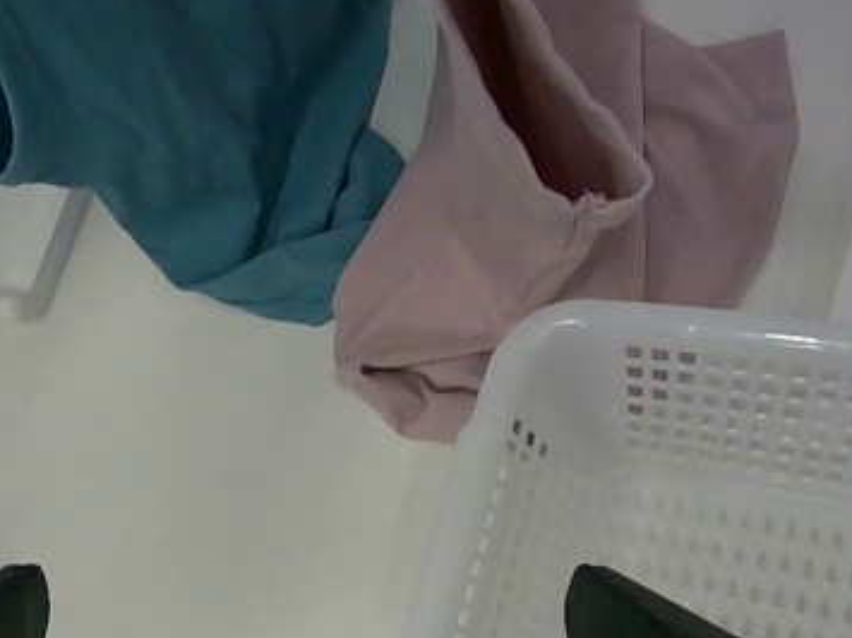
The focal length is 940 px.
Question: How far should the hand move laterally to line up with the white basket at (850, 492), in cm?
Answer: 23.7 cm right

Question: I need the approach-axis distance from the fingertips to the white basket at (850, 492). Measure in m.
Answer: 0.170 m

